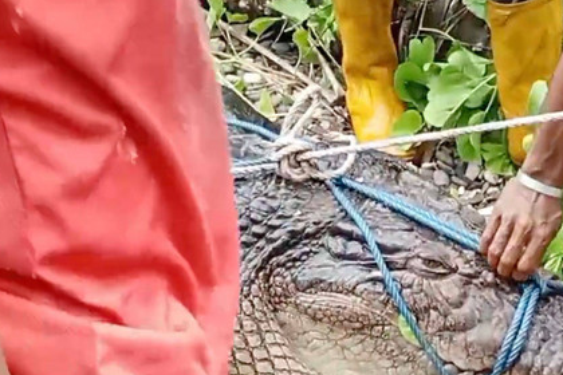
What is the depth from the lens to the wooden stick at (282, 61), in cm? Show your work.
Edge pixels: (220, 22), (334, 99)
Actual size across the line of sight ≈ 29.0 cm
Size in pixels = √((334 - 220)² + (99 - 22)²) = 138 px
Focal length ≈ 1260 px
Distance from the camera = focal length × actual size / size in pixels = 1260 × 29.0 / 138 = 264.8 cm
